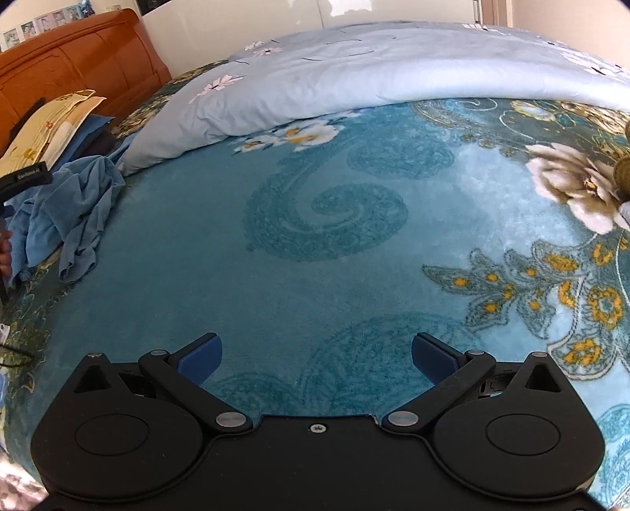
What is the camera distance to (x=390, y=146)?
0.316 m

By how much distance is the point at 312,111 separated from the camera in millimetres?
404

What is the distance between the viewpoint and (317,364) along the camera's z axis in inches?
6.73

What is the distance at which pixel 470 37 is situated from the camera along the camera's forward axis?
527 mm

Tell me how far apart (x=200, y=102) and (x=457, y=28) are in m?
0.921

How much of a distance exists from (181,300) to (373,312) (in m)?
0.159

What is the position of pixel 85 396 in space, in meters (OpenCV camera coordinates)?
(-0.059, 0.034, 0.050)

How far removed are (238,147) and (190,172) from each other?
0.271 ft

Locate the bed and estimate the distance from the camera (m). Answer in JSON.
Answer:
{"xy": [315, 275], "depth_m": 0.217}

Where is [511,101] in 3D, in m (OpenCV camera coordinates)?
(0.315, -0.266, 0.352)

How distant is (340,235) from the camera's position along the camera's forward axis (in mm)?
237

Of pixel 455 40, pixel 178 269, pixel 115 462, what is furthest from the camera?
pixel 455 40

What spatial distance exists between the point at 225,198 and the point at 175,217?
6.7 cm

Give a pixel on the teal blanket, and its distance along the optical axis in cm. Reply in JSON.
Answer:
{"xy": [327, 220], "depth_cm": 25.4}

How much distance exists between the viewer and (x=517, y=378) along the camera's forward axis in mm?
64

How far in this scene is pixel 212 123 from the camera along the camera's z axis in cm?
42.1

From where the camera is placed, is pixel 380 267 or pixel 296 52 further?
pixel 296 52

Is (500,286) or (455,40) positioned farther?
(455,40)

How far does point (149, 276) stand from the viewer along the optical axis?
0.262m
